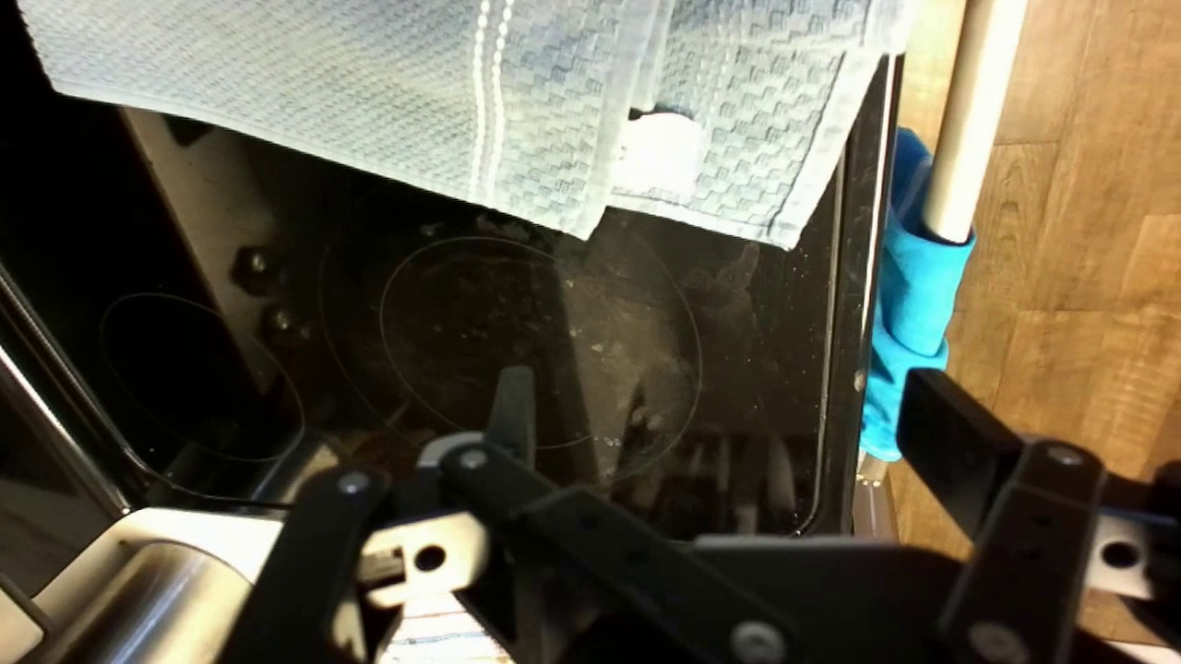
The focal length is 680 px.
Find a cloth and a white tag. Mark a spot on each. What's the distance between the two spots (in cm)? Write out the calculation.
Cloth: at (920, 273), depth ≈ 38.0 cm
White tag: at (658, 164), depth ≈ 30.0 cm
Gap in the image plane ≈ 16.0 cm
Depth gap = 38.0 - 30.0 = 8.0 cm
Straight-line distance = √(gap in the image plane² + depth gap²) = √(16.0² + 8.0²) = 17.9 cm
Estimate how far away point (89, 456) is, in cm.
52.2
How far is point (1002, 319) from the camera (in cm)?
129.2
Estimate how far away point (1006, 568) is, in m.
0.082
